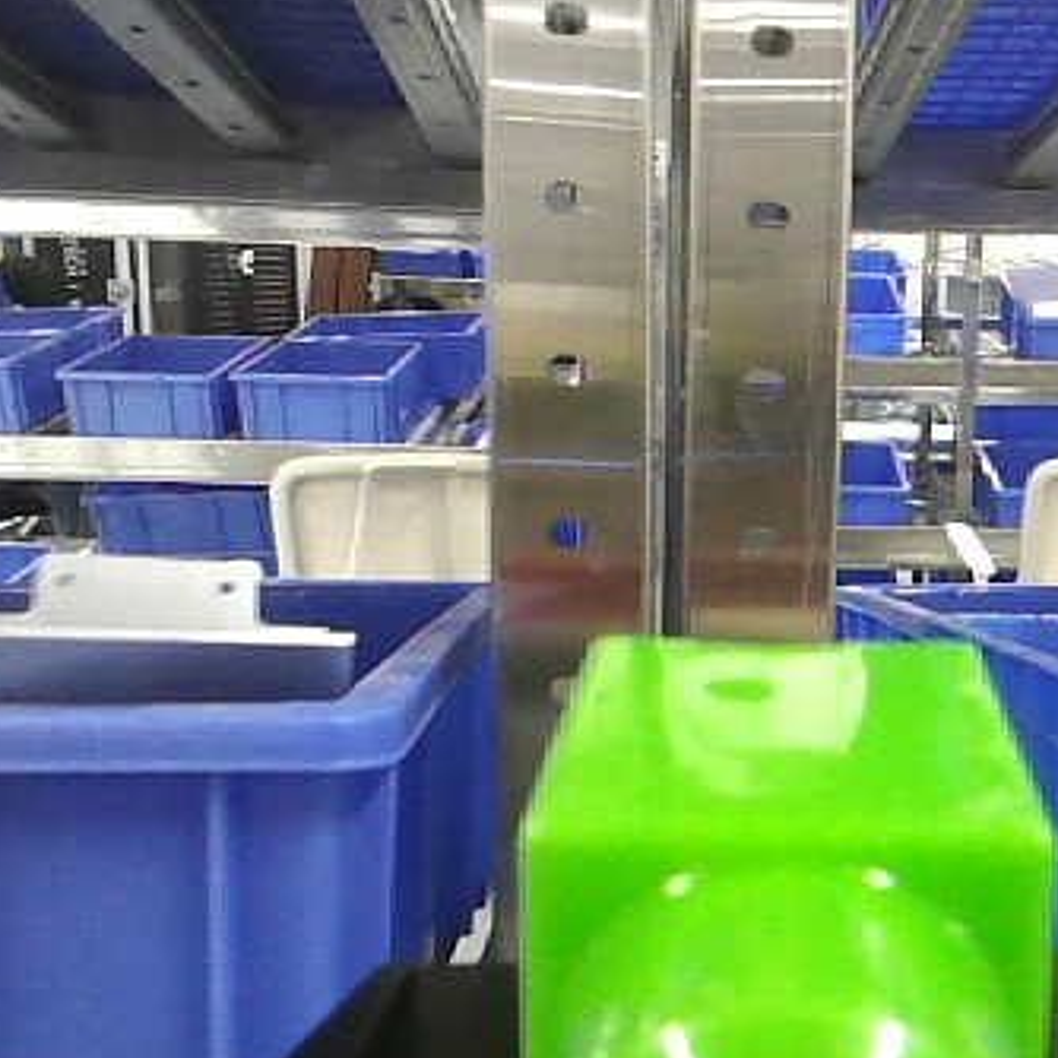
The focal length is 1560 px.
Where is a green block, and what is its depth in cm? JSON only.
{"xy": [787, 974], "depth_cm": 7.8}
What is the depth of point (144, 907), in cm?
36.8
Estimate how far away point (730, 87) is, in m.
0.419
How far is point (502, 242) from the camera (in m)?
0.426
